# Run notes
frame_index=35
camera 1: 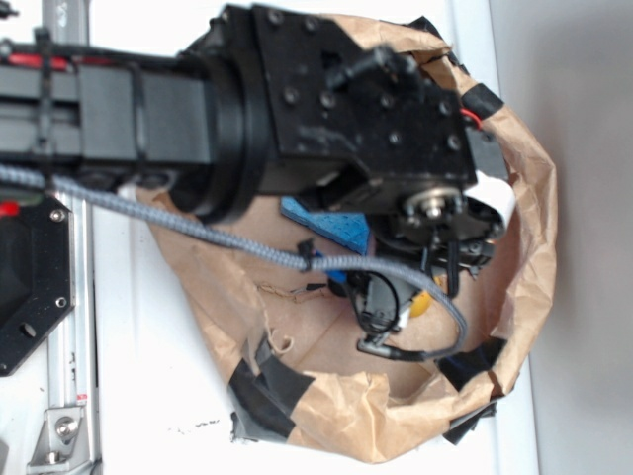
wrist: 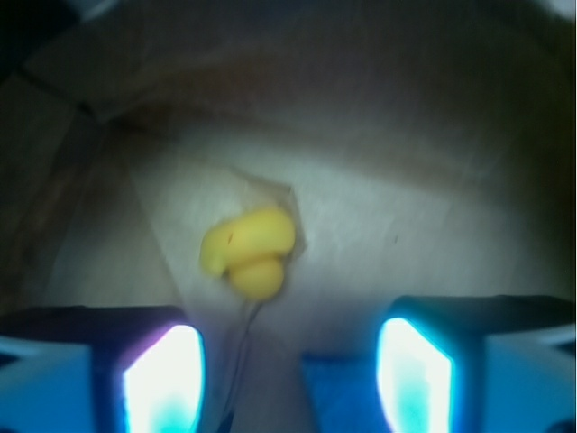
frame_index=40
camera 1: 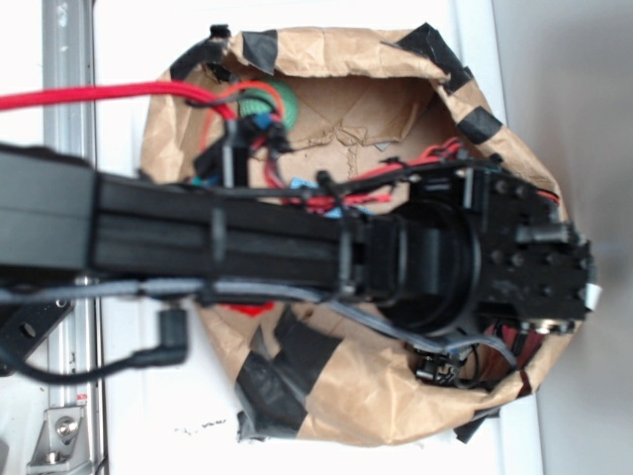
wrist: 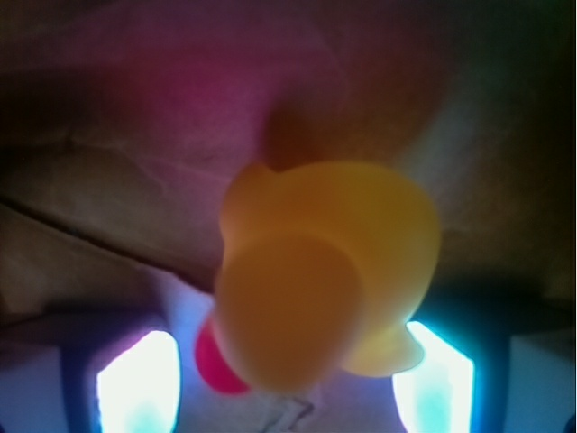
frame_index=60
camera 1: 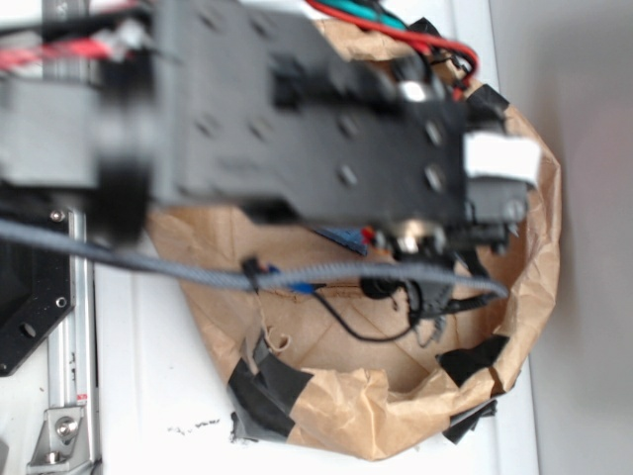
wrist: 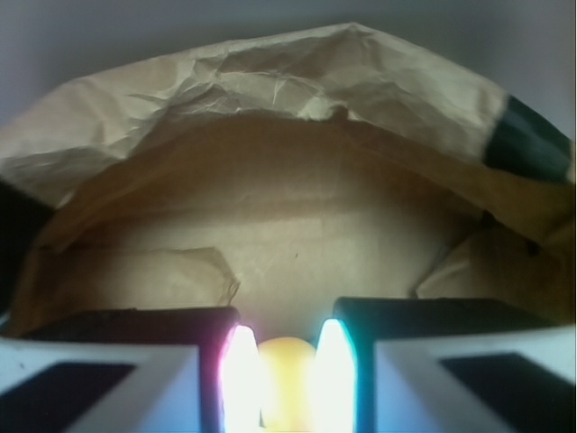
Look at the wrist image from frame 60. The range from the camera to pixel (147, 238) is 6.2 inches.
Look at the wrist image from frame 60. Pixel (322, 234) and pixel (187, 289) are 3.0 inches apart.
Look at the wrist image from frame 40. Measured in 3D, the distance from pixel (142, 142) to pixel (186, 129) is 0.4 inches.
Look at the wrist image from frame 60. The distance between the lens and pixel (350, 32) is 2.7 inches.
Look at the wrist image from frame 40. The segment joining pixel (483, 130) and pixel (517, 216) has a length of 0.9 inches.
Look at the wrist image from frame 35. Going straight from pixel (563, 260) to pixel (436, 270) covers 2.0 inches.
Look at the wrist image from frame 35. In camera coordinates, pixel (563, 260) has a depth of 4.1 inches.
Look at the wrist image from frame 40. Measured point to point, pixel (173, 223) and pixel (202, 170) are 0.6 inches apart.
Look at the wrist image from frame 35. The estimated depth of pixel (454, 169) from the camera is 4.5 inches.
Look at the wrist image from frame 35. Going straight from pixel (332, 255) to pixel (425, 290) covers 1.5 inches.
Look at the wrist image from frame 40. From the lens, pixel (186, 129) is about 2.4 inches away.
